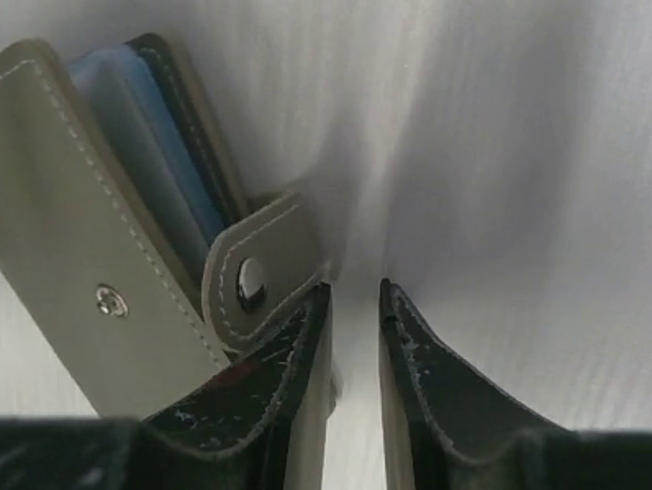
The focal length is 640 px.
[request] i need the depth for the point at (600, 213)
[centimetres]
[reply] 12.2 cm
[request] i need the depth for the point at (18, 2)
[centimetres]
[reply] 15.0 cm
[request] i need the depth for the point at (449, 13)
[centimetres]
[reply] 11.5 cm
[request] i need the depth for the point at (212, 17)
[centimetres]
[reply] 13.3 cm
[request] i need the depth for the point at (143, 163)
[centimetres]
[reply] 13.3 cm
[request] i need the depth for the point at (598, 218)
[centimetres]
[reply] 12.2 cm
